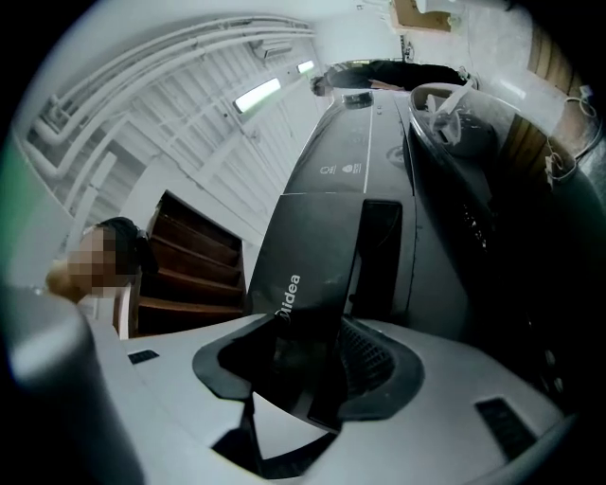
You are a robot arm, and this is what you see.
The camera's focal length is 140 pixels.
i need the depth for the surface at column 282, row 119
I need it in metres. About 2.58 meters
What is the depth value of the surface at column 234, row 203, in metres? About 2.05 meters
How far is the surface at column 187, row 277 from me, looking through this camera, in metres? About 1.17 meters
Distance between the surface at column 187, row 277 and the surface at column 234, row 203 please
I need it in metres. About 1.31 meters
When you look at this picture and think about how far things are from the camera, which would you say is nearer, the surface at column 215, row 315 or the surface at column 249, row 165? The surface at column 215, row 315
Tell me the distance between the camera and the surface at column 233, row 178. I need it in metres. About 1.93 meters
what depth is the surface at column 190, row 262 at
I need it in metres. About 1.25 meters
